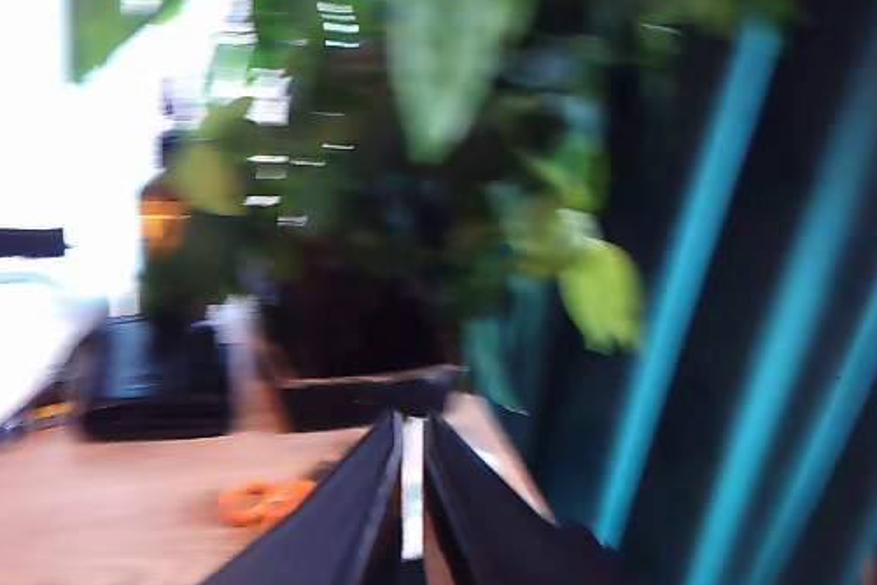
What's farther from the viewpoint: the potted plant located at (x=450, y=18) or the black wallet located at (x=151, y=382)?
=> black wallet
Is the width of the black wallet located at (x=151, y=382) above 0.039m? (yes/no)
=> Yes.
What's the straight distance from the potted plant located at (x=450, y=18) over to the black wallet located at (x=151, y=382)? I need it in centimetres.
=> 33.5
